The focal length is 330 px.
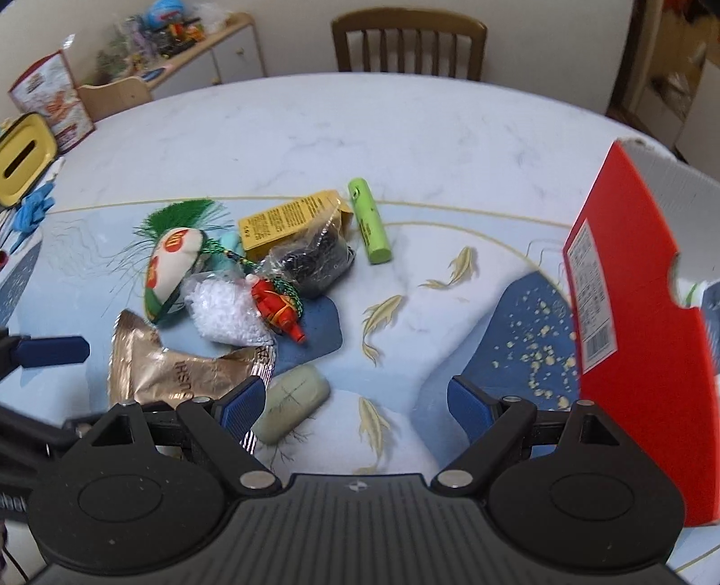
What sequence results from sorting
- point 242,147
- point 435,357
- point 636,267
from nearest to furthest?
point 636,267, point 435,357, point 242,147

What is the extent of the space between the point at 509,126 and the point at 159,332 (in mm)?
422

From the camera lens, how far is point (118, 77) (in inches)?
22.51

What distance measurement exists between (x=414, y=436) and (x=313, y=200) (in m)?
0.172

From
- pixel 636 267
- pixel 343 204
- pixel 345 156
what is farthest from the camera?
pixel 345 156

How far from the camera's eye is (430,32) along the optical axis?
2.472ft

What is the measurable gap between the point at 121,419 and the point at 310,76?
0.537 metres

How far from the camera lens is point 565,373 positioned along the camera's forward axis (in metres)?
0.184

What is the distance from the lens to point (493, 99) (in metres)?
0.375

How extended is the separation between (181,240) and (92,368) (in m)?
0.137

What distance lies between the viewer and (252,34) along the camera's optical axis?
2.750ft

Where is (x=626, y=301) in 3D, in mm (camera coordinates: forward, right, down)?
(139, 145, 0)

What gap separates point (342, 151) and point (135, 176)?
274 millimetres

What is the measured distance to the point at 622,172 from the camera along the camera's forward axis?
0.457 feet

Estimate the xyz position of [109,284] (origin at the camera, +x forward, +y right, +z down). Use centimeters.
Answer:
(25.4, -23.2, -1.5)

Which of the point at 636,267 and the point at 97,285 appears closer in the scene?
the point at 636,267

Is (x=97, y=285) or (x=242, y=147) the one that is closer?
(x=97, y=285)

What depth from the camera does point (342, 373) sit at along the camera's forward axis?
7.82 inches

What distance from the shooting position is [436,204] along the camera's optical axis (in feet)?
0.878

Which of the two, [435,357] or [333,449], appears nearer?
[333,449]

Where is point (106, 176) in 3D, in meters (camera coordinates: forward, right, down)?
(0.365, -0.363, -0.180)

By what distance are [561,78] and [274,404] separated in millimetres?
1302

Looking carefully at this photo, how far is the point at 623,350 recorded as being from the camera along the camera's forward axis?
13.5 cm
